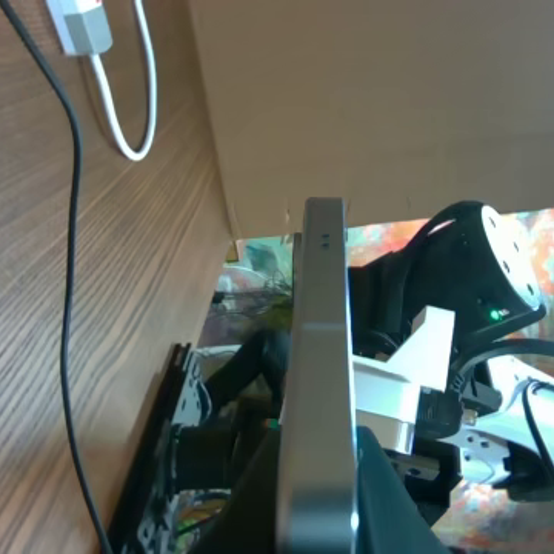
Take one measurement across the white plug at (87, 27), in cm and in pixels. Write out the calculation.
True size ≈ 4.3 cm
Edges: (56, 27), (110, 27)
Size in pixels = 110 − 56 = 54 px
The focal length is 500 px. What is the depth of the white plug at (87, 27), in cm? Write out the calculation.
Depth = focal length × true size ÷ size in pixels = 500 × 4.3 ÷ 54 = 39.8 cm
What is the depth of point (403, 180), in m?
0.900
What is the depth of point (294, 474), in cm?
6.3
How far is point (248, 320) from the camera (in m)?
2.496
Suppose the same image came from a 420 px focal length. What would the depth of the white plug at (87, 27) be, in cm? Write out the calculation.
Depth = focal length × true size ÷ size in pixels = 420 × 4.3 ÷ 54 = 33.4 cm
